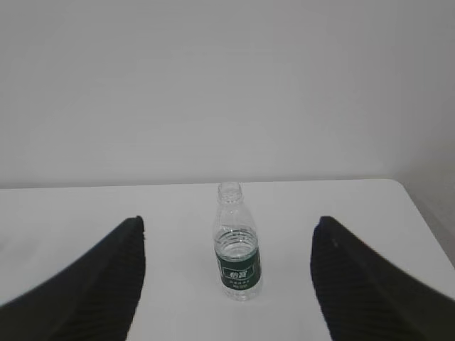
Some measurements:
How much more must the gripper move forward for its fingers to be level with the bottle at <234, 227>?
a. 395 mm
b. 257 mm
b
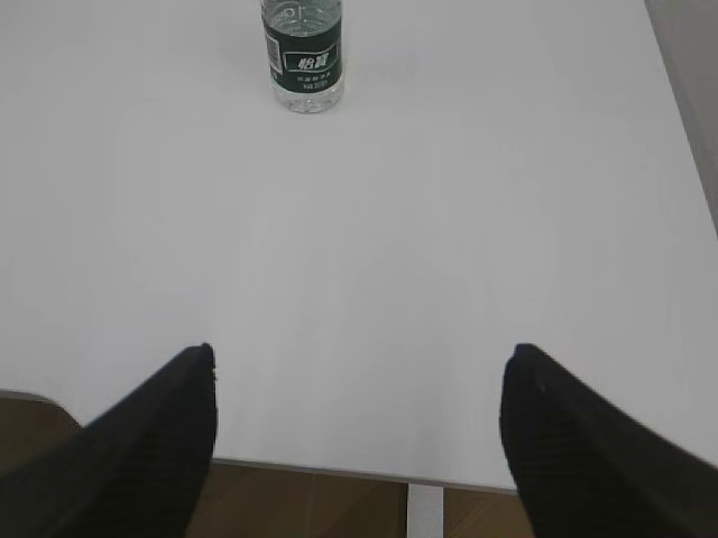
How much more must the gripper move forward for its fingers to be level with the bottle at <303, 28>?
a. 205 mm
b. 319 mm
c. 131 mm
b
